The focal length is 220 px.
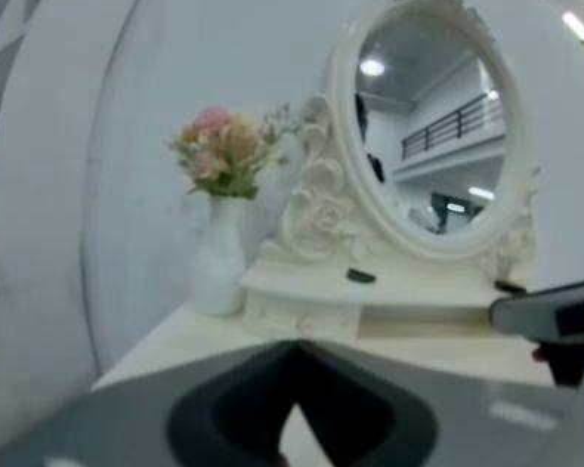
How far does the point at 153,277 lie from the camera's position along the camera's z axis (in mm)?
465

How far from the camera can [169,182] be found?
0.440 metres

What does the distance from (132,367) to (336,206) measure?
384 millimetres

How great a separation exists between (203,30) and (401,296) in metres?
0.689

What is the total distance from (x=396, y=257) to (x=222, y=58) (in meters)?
0.565

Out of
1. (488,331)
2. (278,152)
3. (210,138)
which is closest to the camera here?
(210,138)

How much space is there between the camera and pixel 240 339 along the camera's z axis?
0.990 feet

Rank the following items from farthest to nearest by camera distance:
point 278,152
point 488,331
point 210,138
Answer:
point 488,331 > point 278,152 > point 210,138

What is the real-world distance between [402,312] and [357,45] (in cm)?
55.7

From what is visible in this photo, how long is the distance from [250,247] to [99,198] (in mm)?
401

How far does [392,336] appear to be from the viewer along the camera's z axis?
0.354 metres

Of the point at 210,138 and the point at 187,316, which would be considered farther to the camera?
the point at 187,316

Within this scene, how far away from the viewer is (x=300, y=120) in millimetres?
396

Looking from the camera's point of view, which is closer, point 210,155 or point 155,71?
point 210,155

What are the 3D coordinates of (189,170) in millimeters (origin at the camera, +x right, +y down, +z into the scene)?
(-138, -85, 280)

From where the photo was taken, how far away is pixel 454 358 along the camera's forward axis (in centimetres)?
28.9

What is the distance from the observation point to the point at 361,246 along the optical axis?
1.362ft

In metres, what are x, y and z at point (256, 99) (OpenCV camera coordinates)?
(-0.073, -0.275, 0.413)

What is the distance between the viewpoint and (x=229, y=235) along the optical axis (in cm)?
35.2

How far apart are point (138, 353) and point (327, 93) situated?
0.511 metres

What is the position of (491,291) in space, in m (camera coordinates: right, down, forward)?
(0.429, 0.127, 0.378)

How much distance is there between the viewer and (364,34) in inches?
14.47

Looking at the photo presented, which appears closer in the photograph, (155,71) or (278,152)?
(278,152)
